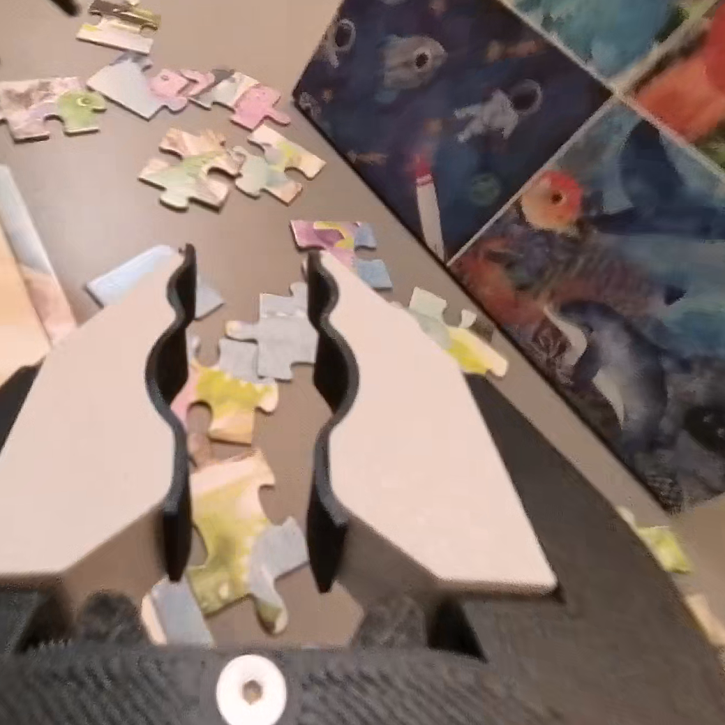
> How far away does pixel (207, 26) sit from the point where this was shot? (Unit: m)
Estimated at 0.351 meters.
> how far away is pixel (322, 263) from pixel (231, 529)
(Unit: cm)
Straight line: 12.8 centimeters.
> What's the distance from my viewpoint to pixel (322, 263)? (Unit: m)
It's about 0.124 meters away.
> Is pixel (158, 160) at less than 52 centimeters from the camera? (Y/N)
Y
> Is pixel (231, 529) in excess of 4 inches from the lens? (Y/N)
Y
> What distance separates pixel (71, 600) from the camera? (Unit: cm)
Looks like 6.1 centimeters.
